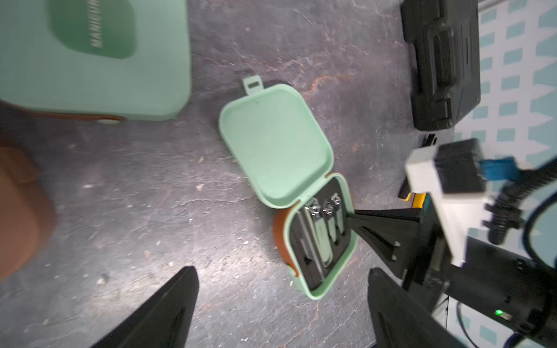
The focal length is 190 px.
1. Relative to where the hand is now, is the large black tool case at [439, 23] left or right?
right
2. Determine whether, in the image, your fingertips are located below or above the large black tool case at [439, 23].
below
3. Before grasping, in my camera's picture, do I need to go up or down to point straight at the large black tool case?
up
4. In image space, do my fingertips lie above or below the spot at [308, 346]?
above
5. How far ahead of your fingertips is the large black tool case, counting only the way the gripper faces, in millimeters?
about 324 mm
